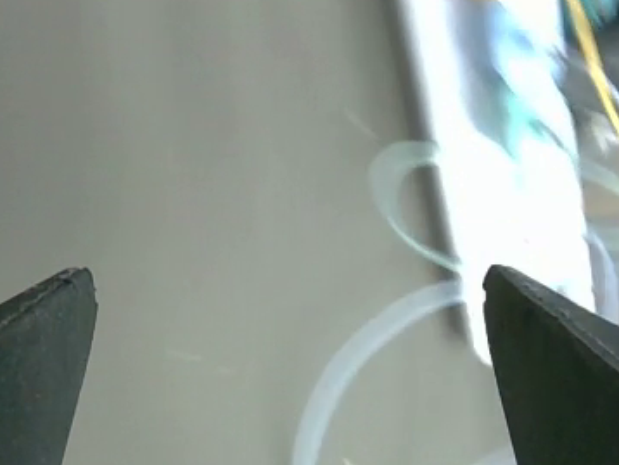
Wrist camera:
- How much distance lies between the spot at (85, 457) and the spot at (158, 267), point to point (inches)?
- about 3.0in
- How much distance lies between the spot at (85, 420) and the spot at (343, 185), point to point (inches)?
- about 6.7in
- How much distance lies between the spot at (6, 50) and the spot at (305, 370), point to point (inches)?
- about 8.0in
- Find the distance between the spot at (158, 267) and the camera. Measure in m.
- about 0.268m
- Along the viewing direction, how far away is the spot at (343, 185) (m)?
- about 0.351m
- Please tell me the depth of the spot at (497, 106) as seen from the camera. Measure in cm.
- about 39.3cm
